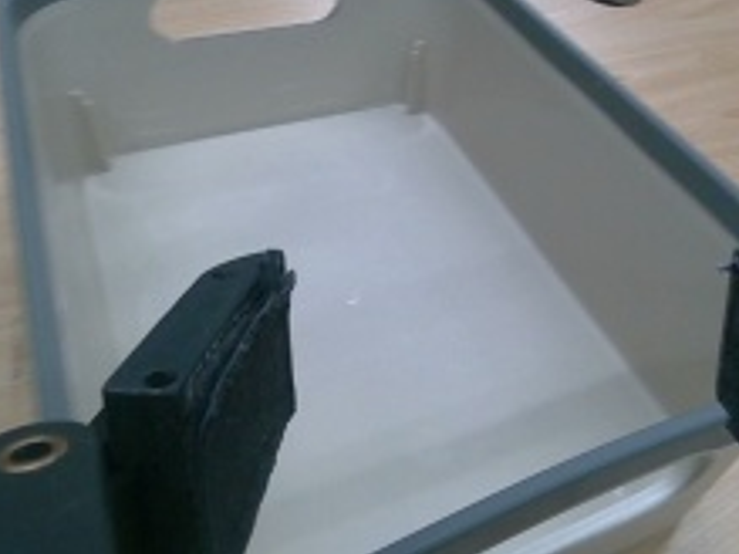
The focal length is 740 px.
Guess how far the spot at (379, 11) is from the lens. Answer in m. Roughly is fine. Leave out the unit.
0.35
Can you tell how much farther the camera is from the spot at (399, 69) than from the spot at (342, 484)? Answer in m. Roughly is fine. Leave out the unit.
0.13
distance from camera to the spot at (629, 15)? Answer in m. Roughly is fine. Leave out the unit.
0.48
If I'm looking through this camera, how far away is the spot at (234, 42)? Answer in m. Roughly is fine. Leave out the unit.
0.34
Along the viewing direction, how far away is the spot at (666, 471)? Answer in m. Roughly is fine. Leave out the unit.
0.19
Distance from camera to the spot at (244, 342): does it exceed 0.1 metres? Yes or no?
no
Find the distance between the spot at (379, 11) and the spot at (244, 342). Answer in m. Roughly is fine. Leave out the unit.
0.30
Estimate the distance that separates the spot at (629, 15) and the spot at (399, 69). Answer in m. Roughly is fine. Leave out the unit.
0.21
